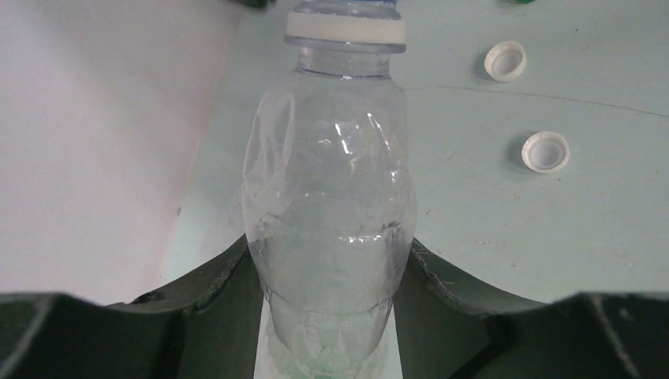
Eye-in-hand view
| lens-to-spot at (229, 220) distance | 0.529 m |
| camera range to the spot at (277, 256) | 0.090 m |
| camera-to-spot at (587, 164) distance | 0.246 m |
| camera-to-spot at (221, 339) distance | 0.071 m |
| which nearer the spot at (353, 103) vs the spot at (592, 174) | the spot at (353, 103) |
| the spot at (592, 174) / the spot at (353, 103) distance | 0.241 m |
